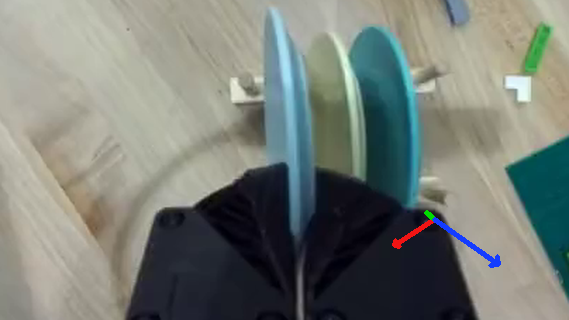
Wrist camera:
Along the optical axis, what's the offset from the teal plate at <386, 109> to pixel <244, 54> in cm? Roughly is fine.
Pixel <244, 54> sits 9 centimetres further back.

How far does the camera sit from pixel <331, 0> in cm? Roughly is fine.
About 33 centimetres from the camera.

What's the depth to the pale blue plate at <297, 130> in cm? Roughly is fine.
Maybe 17 centimetres.

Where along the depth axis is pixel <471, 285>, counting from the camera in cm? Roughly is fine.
Looks like 33 centimetres.

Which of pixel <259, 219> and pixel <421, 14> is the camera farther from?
The farther one is pixel <421, 14>.

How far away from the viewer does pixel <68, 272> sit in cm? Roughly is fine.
Around 33 centimetres.

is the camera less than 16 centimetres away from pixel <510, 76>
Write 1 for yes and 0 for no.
0

